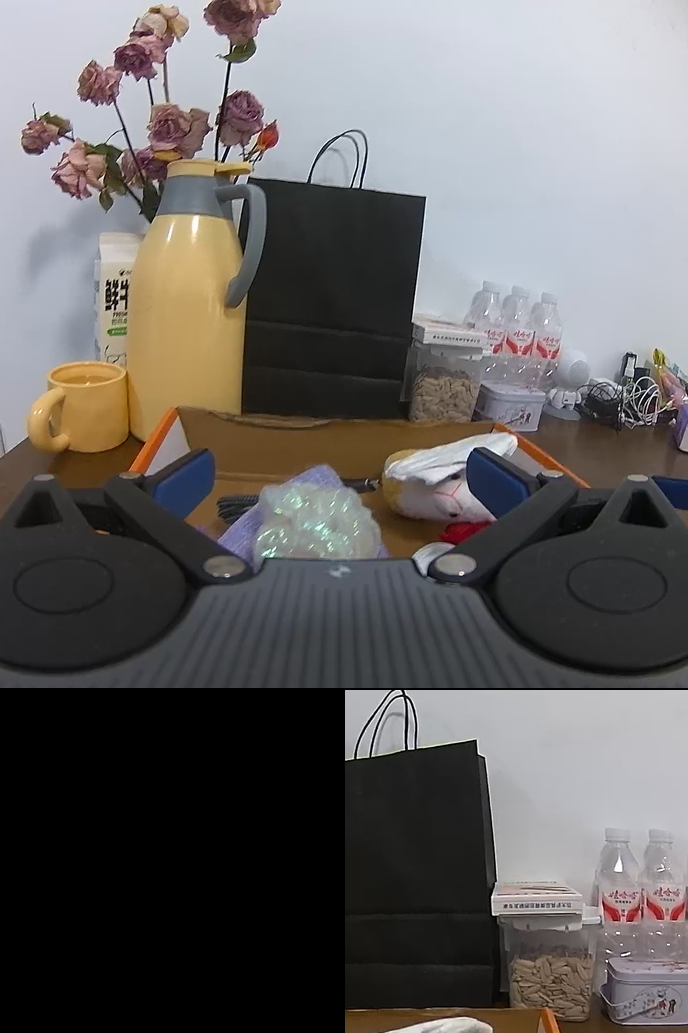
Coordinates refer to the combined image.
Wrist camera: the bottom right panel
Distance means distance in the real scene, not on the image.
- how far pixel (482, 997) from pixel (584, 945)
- Best guess: 13.7 cm.
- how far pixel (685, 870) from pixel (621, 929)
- Best guess: 13.2 cm.
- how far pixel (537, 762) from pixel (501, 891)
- Best guess: 22.0 cm.
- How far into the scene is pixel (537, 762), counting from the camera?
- Estimated at 64.1 cm.
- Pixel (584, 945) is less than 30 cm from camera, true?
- No.
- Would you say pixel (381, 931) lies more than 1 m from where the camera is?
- No.
